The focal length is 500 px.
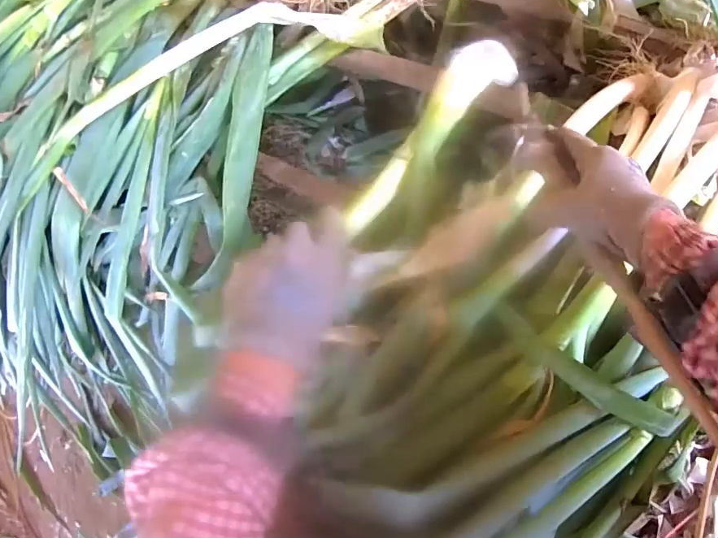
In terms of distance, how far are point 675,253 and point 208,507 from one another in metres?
0.332

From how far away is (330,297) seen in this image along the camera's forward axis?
375mm

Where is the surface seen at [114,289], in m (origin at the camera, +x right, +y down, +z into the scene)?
(-0.296, 0.020, 0.548)

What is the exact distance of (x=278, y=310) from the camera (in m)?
0.363

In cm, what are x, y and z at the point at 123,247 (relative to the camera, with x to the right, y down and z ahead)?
(-28.2, -2.8, 54.5)

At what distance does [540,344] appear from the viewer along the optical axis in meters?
0.389

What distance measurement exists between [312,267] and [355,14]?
398 mm

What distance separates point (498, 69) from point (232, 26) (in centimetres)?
31.7

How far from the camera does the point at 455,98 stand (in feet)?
1.586

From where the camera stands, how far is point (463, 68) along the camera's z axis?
0.491m

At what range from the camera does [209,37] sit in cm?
53.9

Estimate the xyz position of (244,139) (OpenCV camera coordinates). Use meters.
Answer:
(-0.138, -0.148, 0.560)

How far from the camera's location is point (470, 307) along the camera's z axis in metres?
0.444

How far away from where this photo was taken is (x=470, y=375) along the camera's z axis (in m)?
0.410

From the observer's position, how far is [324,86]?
0.904m
